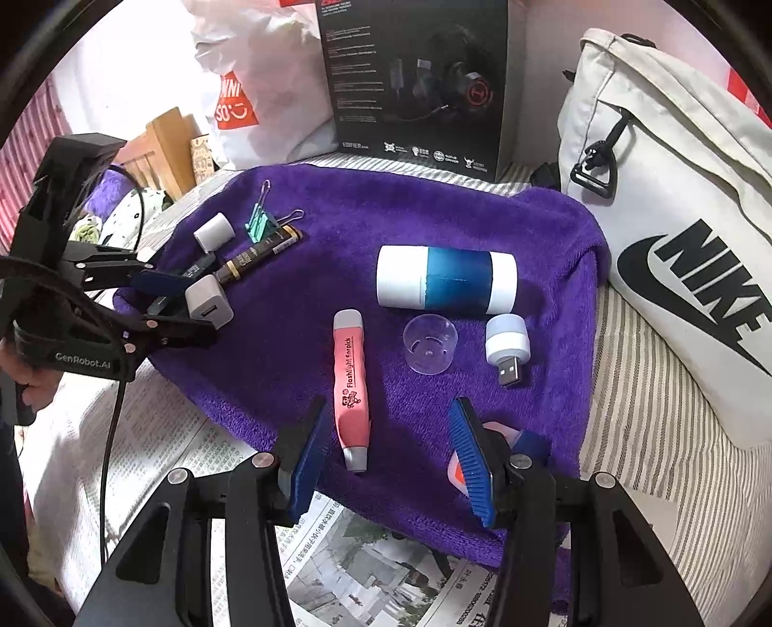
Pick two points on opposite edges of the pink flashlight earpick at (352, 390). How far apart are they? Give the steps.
Actual span ≈ 1.6 cm
Edge pixels: (333, 392), (367, 389)
Span in pixels = √((367 - 333)² + (392 - 389)²) = 34 px
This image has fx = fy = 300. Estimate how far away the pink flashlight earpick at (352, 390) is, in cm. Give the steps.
Distance from the camera = focal length × actual span / span in pixels = 300 × 1.6 / 34 = 14.1 cm
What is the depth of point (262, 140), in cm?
29.9
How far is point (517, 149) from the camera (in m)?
0.299
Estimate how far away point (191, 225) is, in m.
0.223
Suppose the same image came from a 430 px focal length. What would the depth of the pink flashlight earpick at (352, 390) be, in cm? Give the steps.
Distance from the camera = focal length × actual span / span in pixels = 430 × 1.6 / 34 = 20.2 cm
